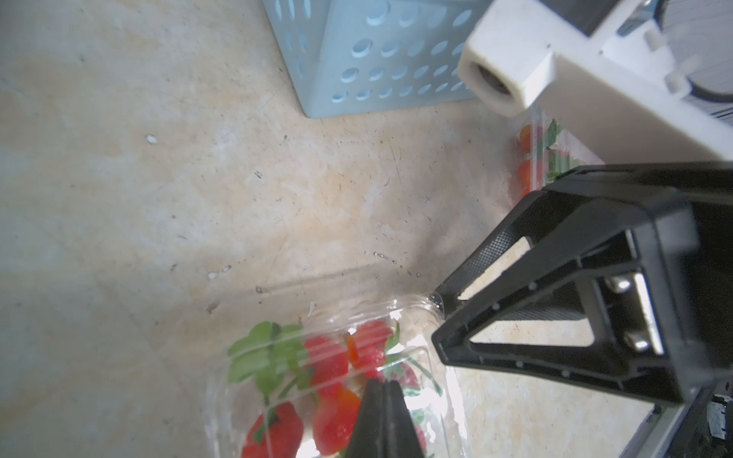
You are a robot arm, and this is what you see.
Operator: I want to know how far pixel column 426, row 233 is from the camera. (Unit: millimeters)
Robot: Pixel column 426, row 233 sits about 166 mm away.
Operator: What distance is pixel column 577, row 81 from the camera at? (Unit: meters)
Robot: Approximately 0.081 m.
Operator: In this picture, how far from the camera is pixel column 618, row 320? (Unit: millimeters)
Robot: Roughly 81 mm.
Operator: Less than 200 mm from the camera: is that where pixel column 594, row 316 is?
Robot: Yes.
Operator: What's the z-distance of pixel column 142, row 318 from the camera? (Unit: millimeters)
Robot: Its depth is about 102 mm.
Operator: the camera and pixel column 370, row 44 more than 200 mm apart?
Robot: No.
